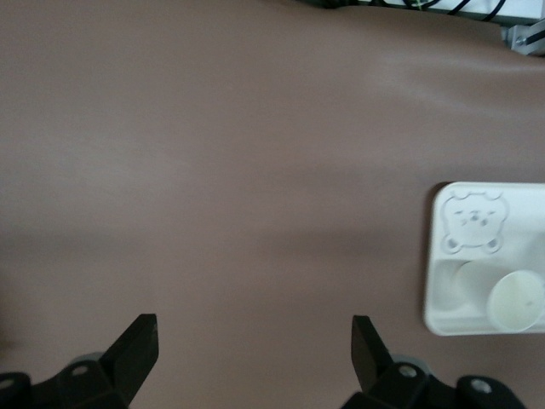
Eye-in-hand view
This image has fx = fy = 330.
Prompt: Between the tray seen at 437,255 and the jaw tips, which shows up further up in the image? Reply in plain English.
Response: The tray seen at 437,255 is further up in the image.

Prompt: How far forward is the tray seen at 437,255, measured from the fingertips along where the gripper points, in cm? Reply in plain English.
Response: Estimated 30.4 centimetres.

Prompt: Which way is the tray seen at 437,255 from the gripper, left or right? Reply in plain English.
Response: Confirmed: right.

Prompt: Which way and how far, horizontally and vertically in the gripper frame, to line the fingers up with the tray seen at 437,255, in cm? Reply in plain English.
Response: It's 24.2 centimetres to the right and 3.2 centimetres down.

